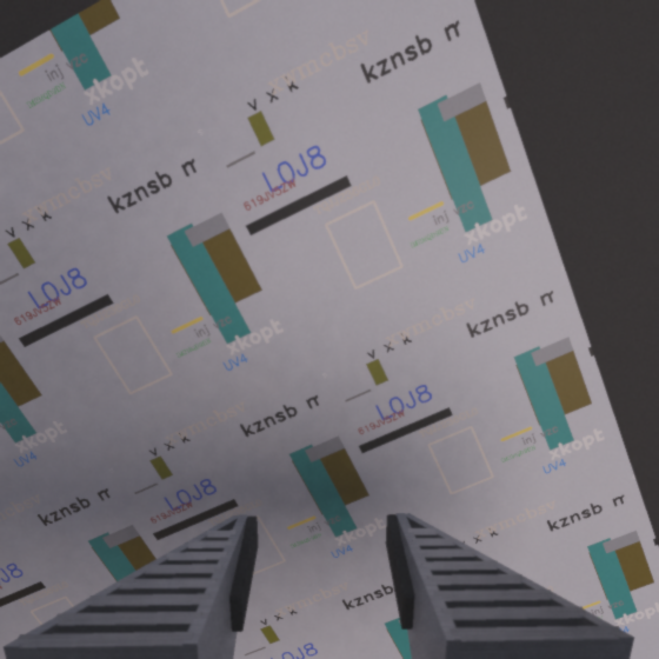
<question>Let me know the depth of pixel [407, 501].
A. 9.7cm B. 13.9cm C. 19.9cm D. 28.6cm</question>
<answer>B. 13.9cm</answer>
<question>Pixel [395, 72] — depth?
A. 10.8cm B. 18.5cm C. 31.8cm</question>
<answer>A. 10.8cm</answer>
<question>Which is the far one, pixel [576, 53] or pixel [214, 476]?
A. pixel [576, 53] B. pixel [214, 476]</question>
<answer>B. pixel [214, 476]</answer>
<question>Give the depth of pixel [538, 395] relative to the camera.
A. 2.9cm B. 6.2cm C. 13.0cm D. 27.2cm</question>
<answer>C. 13.0cm</answer>
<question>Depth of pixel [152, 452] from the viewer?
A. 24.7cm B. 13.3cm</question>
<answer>B. 13.3cm</answer>
